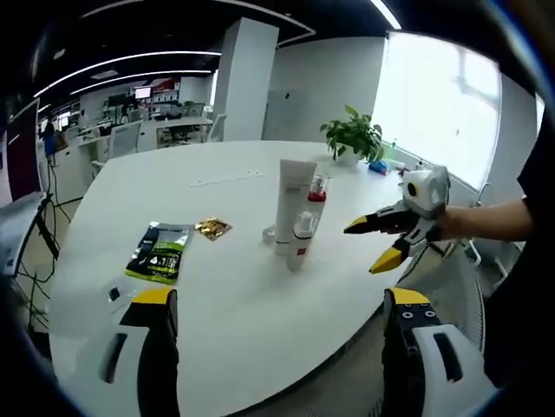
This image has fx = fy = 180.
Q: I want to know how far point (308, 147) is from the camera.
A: About 52.5 inches from the camera.
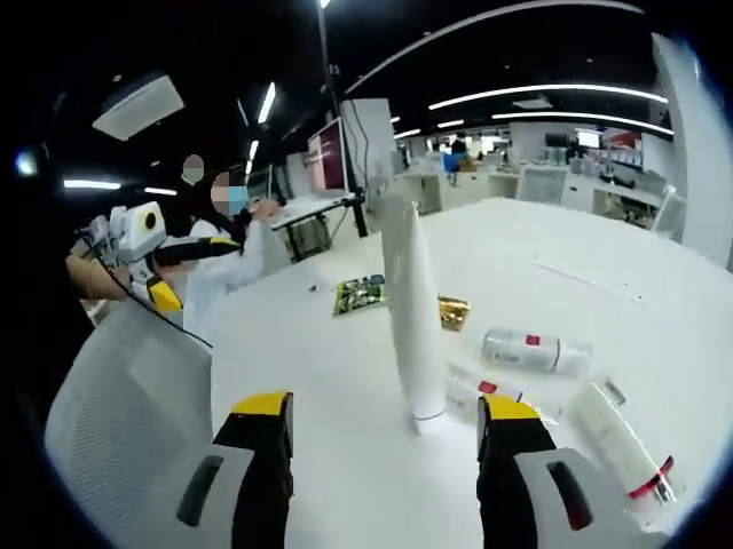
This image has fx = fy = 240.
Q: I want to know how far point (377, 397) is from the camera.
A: About 8.9 inches from the camera.
